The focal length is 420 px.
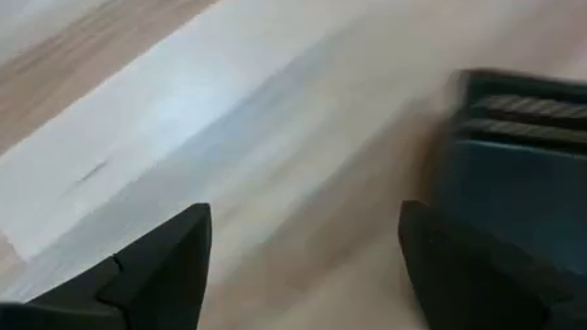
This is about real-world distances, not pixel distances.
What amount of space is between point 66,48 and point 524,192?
218 mm

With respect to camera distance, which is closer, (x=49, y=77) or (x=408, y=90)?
(x=49, y=77)

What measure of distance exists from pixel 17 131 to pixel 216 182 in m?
0.090

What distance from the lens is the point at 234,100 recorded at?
0.192 m

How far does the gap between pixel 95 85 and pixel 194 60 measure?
46 millimetres

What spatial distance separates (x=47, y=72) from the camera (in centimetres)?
18.0

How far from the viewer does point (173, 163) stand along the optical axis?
18.7 centimetres

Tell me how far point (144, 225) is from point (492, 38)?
192 millimetres

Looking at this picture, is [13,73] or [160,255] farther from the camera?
[13,73]

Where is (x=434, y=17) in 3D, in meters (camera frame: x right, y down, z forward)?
(0.070, -0.073, 0.210)

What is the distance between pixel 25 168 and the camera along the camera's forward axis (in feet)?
0.580

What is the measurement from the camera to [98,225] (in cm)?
18.1

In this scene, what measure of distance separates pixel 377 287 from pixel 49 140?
0.531 ft

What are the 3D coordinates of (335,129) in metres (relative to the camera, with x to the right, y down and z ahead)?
(0.019, -0.017, 0.199)

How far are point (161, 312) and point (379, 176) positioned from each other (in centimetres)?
14.6

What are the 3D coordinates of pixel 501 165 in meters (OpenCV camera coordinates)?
(0.094, 0.000, 0.197)

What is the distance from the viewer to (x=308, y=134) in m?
0.197

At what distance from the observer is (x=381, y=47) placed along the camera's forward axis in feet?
0.673

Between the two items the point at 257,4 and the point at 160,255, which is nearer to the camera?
the point at 160,255

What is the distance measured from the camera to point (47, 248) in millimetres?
178

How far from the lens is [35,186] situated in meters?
0.177
